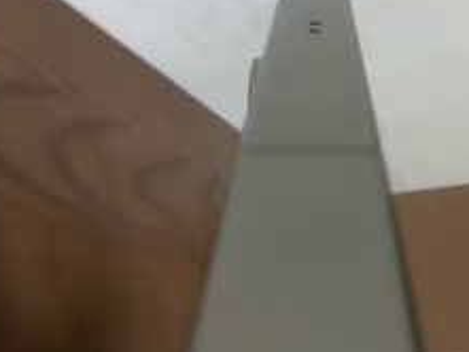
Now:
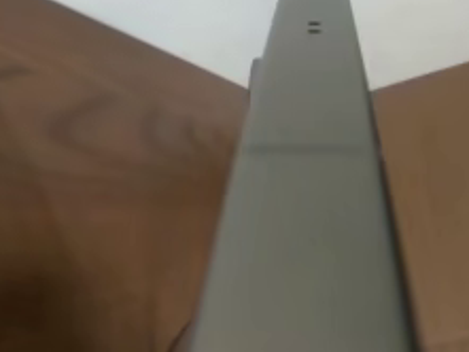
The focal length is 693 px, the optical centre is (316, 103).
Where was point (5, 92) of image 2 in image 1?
[103, 141]
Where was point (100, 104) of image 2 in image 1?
[173, 165]
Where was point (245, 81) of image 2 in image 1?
hidden
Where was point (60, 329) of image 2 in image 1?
out of view
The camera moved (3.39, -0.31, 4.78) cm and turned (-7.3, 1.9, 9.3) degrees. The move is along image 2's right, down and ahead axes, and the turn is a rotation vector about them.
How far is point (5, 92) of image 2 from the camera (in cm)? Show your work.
Match in image 1: (103, 141)
Lens distortion: small
Corrected for the turn = (103, 141) rotated by (7.3, -1.9, -9.3) degrees = (80, 89)
Disparity in x = 80 − 5 = 75 px
Pixels from centre = 80 − 316 = -236 px
Depth = (focal length × move right − pixels from centre × move ahead) ÷ disparity = (693 × 3.39 − (-236) × 4.78) ÷ 75 = (2349.27 − (-1128.08)) ÷ 75 = 3477.35 ÷ 75 = 46.4 cm
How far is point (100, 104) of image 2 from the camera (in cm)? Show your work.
Match in image 1: (173, 165)
Lens distortion: small
Corrected for the turn = (173, 165) rotated by (7.3, -1.9, -9.3) degrees = (155, 101)
Disparity in x = 155 − 100 = 55 px
Pixels from centre = 155 − 316 = -161 px
Depth = (focal length × move right − pixels from centre × move ahead) ÷ disparity = (693 × 3.39 − (-161) × 4.78) ÷ 55 = (2349.27 − (-769.58)) ÷ 55 = 3118.85 ÷ 55 = 56.7 cm
